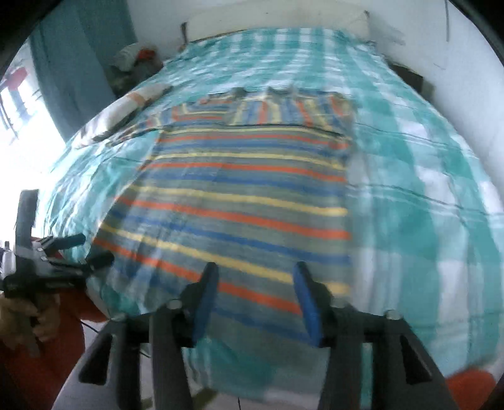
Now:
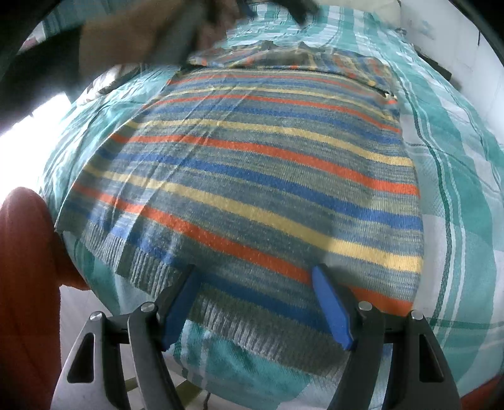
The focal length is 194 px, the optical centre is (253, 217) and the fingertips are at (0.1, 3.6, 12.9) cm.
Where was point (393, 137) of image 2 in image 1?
[334, 188]
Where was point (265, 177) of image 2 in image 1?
[236, 239]
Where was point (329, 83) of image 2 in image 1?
[289, 138]
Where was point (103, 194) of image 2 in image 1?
[121, 249]
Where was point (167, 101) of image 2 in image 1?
[159, 164]
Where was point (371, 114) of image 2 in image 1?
[319, 168]
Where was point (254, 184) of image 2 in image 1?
[228, 243]
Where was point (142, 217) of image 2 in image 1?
[158, 268]
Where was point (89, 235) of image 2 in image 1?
[115, 280]
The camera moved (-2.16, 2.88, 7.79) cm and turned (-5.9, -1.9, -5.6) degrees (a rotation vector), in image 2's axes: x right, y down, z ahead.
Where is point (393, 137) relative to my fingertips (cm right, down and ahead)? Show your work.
Same point in image 1: (334, 188)
Lens distortion: too large to triangulate
Depth by eye ~ 14.7 cm
Right of the camera ~ 14.3 cm
Down from the camera ~ -8.1 cm
Offset = (right, down, depth) - fingertips = (14.3, -8.1, 14.7) - (0.1, 3.6, 12.9) = (14.2, -11.7, 1.8) cm
Would the fingertips close on that exact spot? no
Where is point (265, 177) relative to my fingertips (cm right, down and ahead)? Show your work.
Same point in image 1: (236, 239)
Lens distortion: small
Without the rotation = (236, 239) rotated by (5.9, 1.9, 5.6) degrees = (241, 217)
Disparity in y = 217 - 177 = 40 px
Pixels from centre = 217 - 217 = 0 px
Depth = (focal length * move down - pixels from centre * move ahead) / disparity = (194 * 2.88 - 0 * 7.79) / 40 = (558.72 - 0) / 40 = 558.72 / 40 = 14.0 cm
Right of the camera = (x - centre x) * depth / focal length = (265 - 253) * 14.0 / 194 = 0.9 cm
Down from the camera = (y - centre y) * depth / focal length = (177 - 217) * 14.0 / 194 = -2.9 cm
Offset = (right, down, depth) - fingertips = (0.9, -2.9, 14.0) - (0.1, 3.6, 12.9) = (0.8, -6.5, 1.1) cm
Would the fingertips close on that exact spot? no
